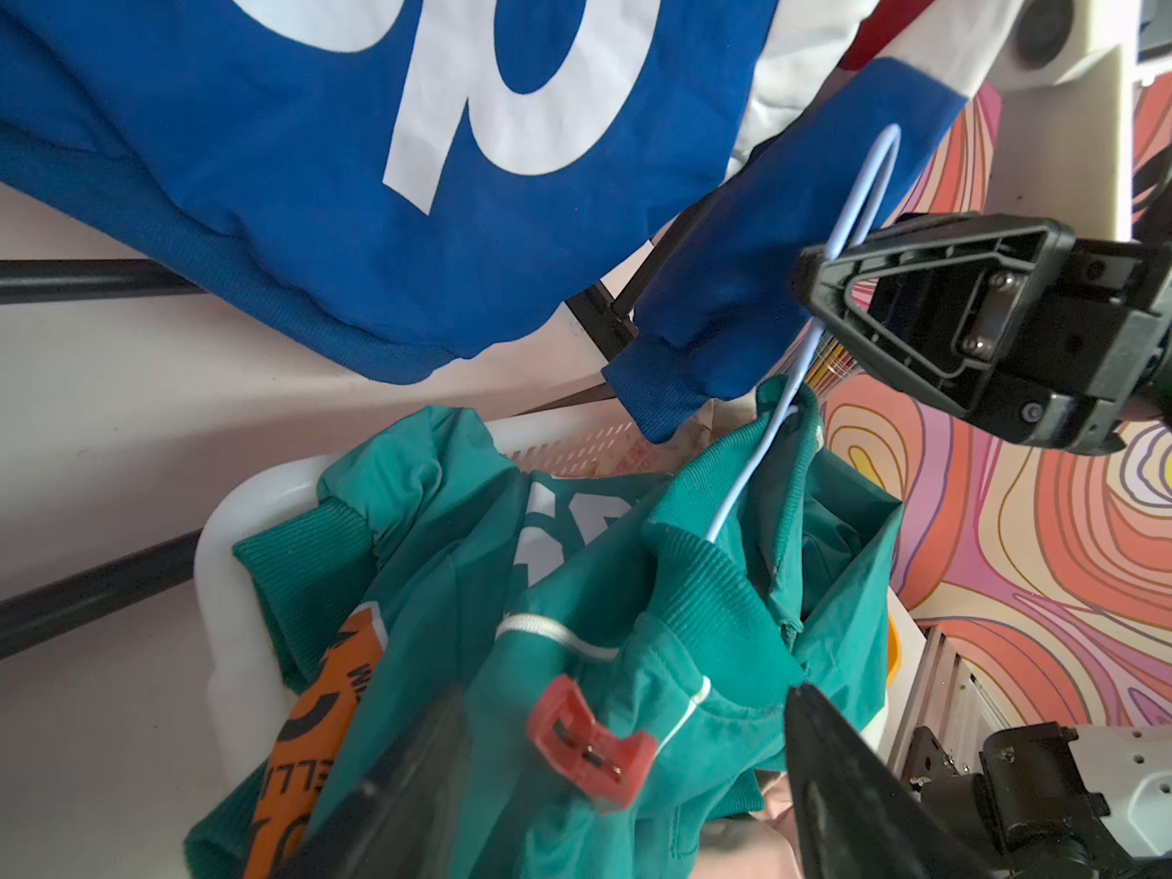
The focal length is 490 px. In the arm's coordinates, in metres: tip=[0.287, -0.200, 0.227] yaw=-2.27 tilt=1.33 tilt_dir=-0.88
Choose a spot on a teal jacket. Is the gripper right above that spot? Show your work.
Teal jacket: pixel (538, 612)
Spot straight below the gripper: (336, 855)
Gap right in the image ≈ 0.000 m
Gap up in the image ≈ 0.036 m
Image right, in the arm's axes = (cos(yaw), sin(yaw)) = (cos(-2.27), sin(-2.27)) = (-0.644, -0.765)
Image up, in the arm's axes = (-sin(yaw), cos(yaw)) = (0.765, -0.644)
Move = gap right · image right + gap up · image up = 0.000 · (-0.644, -0.765) + 0.036 · (0.765, -0.644) = (0.028, -0.023) m
Target = tip + move = (0.287, -0.200) + (0.028, -0.023) = (0.315, -0.223) m
Distance to move = √(0.028² + (-0.023)²) = 0.036 m
Lined up (within 0.02 m)? 0.036 ≥ 0.02, so no
